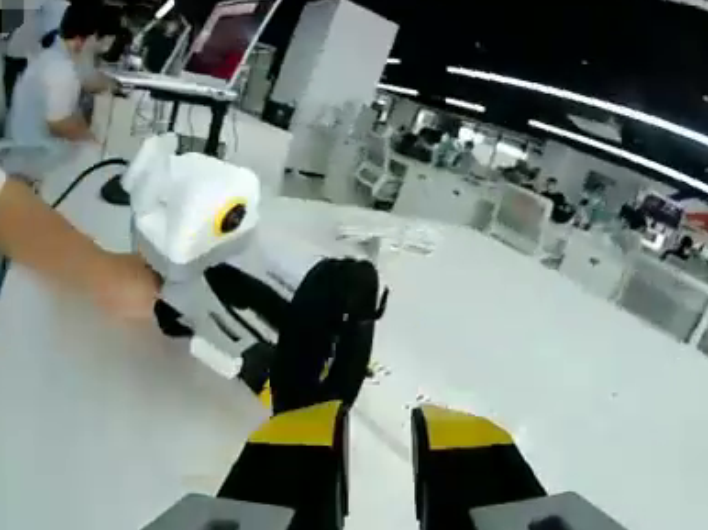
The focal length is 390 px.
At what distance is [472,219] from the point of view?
2775 millimetres

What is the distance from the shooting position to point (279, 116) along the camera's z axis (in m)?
4.699

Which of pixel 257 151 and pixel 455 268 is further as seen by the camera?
pixel 257 151

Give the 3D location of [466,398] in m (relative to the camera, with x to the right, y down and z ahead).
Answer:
(0.107, 0.132, 0.351)

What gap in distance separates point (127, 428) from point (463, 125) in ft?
17.976

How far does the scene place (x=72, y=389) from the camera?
20.9cm

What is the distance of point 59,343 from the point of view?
238mm

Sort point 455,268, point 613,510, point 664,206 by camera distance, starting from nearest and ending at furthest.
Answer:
point 613,510
point 455,268
point 664,206

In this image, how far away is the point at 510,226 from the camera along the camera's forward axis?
8.032ft

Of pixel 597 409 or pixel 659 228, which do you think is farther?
pixel 659 228

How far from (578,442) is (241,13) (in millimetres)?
1045

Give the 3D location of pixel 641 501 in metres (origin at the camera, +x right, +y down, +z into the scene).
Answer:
(0.254, 0.226, 0.232)

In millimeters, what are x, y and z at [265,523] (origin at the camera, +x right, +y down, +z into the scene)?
(-18, 50, 61)

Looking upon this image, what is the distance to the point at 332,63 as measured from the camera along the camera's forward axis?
4485 mm

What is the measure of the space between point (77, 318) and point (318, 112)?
480.5 cm

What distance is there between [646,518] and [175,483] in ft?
1.215

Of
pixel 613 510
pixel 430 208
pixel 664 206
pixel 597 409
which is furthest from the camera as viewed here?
pixel 664 206

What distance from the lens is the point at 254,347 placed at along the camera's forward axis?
230 mm

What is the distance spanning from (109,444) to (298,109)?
4876 millimetres

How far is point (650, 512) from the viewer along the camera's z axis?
0.714 feet

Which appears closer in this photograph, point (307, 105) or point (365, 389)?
point (365, 389)

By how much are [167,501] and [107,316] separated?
0.188m

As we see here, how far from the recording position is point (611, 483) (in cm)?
25.7
